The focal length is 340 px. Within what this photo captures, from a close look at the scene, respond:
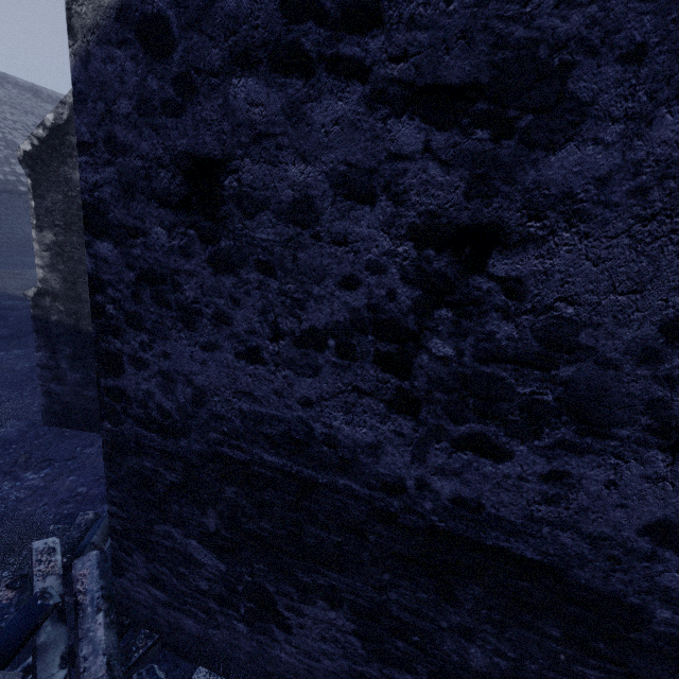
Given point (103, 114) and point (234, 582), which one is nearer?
point (103, 114)

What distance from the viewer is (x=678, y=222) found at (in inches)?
45.9

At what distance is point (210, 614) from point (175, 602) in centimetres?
34

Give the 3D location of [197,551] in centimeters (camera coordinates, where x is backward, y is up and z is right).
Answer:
(-251, -157, -105)

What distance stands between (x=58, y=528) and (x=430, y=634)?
161 inches

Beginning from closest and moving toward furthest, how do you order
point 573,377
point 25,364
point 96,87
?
point 573,377, point 96,87, point 25,364

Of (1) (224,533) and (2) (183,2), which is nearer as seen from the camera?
(2) (183,2)

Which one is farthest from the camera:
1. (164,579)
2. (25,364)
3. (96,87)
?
(25,364)

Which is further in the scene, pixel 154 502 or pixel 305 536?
pixel 154 502

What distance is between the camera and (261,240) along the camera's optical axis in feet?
5.55

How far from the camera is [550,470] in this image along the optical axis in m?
1.53

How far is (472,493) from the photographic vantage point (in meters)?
1.68

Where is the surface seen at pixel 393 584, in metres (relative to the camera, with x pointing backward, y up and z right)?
(-2.02, -1.45, 0.32)

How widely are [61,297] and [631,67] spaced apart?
6234 millimetres

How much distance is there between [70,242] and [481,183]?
5372 millimetres

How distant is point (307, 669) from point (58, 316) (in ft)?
17.6

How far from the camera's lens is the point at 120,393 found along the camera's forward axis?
2.34 metres

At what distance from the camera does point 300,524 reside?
2105 mm

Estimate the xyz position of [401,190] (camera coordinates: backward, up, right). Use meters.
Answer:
(-1.42, 0.63, 0.26)

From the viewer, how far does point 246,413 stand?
79.4 inches

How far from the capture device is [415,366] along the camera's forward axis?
63.1 inches

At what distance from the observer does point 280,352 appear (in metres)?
1.83

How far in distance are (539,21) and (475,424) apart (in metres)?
1.54
